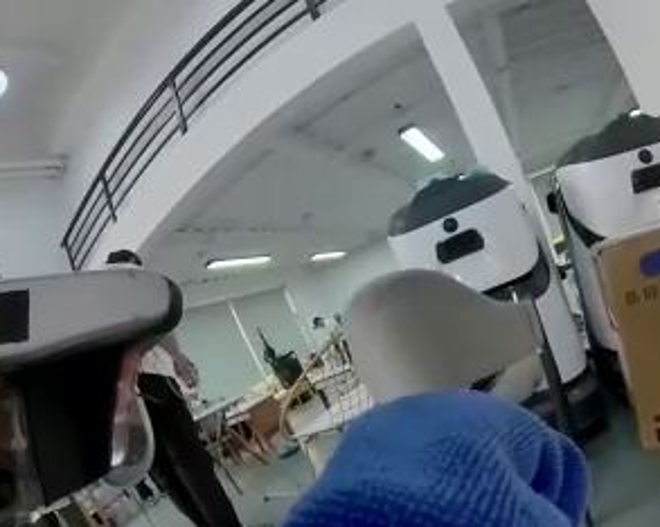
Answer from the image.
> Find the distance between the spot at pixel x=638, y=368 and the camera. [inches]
about 26 inches
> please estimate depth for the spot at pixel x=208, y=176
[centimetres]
about 314 centimetres
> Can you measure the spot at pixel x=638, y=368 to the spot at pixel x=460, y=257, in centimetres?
about 68 centimetres
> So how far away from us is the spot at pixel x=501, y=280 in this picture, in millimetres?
about 1047 millimetres
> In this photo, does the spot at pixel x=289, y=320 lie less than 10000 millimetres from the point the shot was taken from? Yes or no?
yes
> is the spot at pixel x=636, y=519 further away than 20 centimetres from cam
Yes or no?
yes
